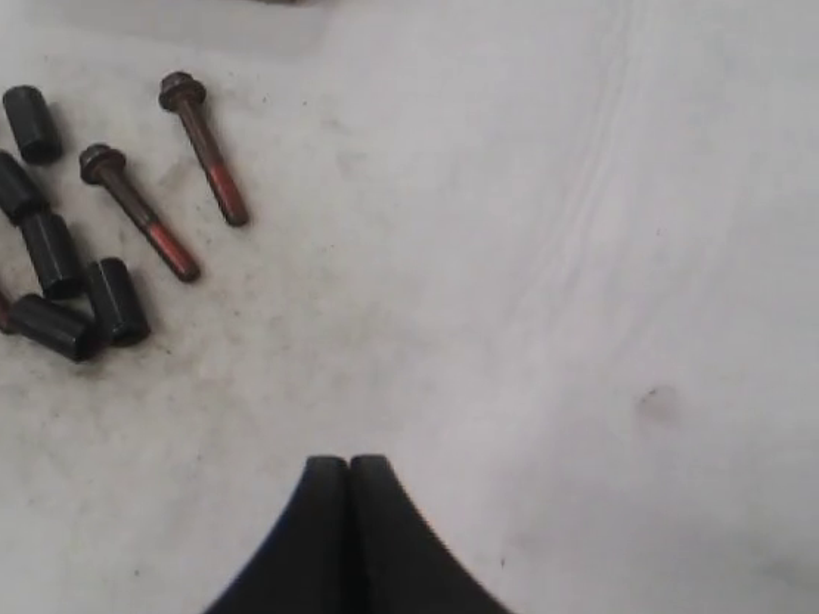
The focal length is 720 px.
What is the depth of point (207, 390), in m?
0.28
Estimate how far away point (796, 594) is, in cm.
21.9
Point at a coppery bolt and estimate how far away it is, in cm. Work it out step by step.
Location: (180, 92)
Endpoints: (169, 74), (247, 210)
Apparent span = √((247 - 169)² + (210 - 74)²) = 157 px
True span ≈ 6.8 cm
Depth = focal length × true span / apparent span = 720 × 6.8 / 157 = 31.2 cm
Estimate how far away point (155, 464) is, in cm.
27.7
